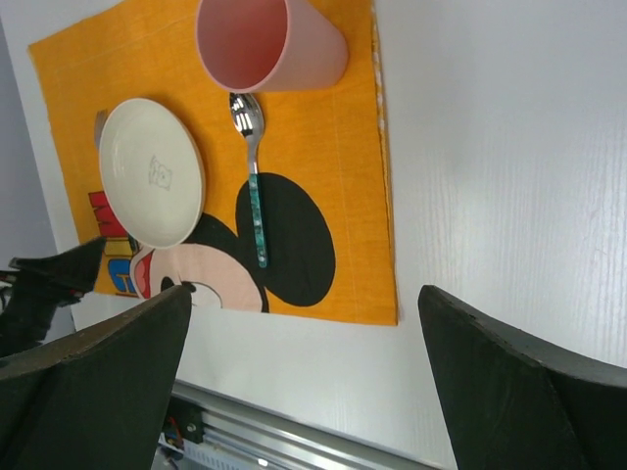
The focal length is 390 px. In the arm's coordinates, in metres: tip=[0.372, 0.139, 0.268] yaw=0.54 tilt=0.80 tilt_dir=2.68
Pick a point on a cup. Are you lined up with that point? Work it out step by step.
Cup: at (258, 44)
Spot straight below the gripper: (435, 208)
Gap right in the picture ≈ -0.150 m
Gap up in the picture ≈ 0.145 m
Picture right, in the arm's axes = (cos(yaw), sin(yaw)) = (cos(0.54), sin(0.54)) = (0.858, 0.514)
Picture up, in the arm's axes = (-sin(yaw), cos(yaw)) = (-0.514, 0.858)
Move = gap right * picture right + gap up * picture up = -0.150 * (0.858, 0.514) + 0.145 * (-0.514, 0.858) = (-0.203, 0.047) m
Target = tip + move = (0.372, 0.139) + (-0.203, 0.047) = (0.169, 0.186) m
Length of the move = sqrt((-0.203)^2 + 0.047^2) = 0.208 m
Lined up (within 0.02 m)? 0.208 >= 0.02, so no
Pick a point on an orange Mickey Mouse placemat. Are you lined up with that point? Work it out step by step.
Orange Mickey Mouse placemat: at (323, 157)
Spot straight below the gripper: (435, 208)
Gap right in the picture ≈ -0.117 m
Gap up in the picture ≈ 0.046 m
Picture right, in the arm's axes = (cos(yaw), sin(yaw)) = (cos(0.54), sin(0.54)) = (0.858, 0.514)
Picture up, in the arm's axes = (-sin(yaw), cos(yaw)) = (-0.514, 0.858)
Move = gap right * picture right + gap up * picture up = -0.117 * (0.858, 0.514) + 0.046 * (-0.514, 0.858) = (-0.124, -0.021) m
Target = tip + move = (0.372, 0.139) + (-0.124, -0.021) = (0.248, 0.118) m
Length of the move = sqrt((-0.124)^2 + (-0.021)^2) = 0.126 m
Lined up (within 0.02 m)? 0.126 >= 0.02, so no
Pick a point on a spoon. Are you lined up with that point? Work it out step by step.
Spoon: at (247, 113)
Spot straight below the gripper: (435, 208)
Gap right in the picture ≈ -0.201 m
Gap up in the picture ≈ 0.093 m
Picture right, in the arm's axes = (cos(yaw), sin(yaw)) = (cos(0.54), sin(0.54)) = (0.858, 0.514)
Picture up, in the arm's axes = (-sin(yaw), cos(yaw)) = (-0.514, 0.858)
Move = gap right * picture right + gap up * picture up = -0.201 * (0.858, 0.514) + 0.093 * (-0.514, 0.858) = (-0.220, -0.024) m
Target = tip + move = (0.372, 0.139) + (-0.220, -0.024) = (0.152, 0.115) m
Length of the move = sqrt((-0.220)^2 + (-0.024)^2) = 0.221 m
Lined up (within 0.02 m)? 0.221 >= 0.02, so no
